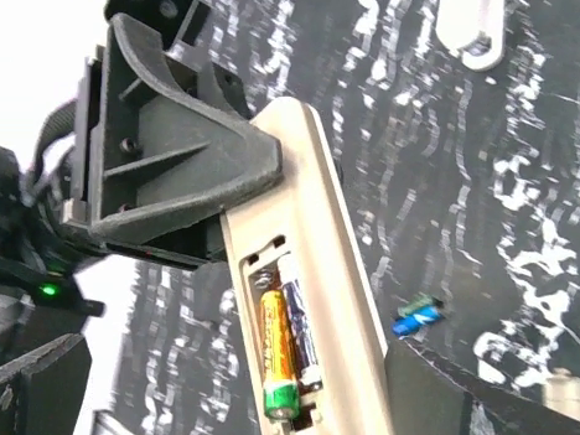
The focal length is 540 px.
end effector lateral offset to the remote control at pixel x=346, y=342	3.2 cm to the right
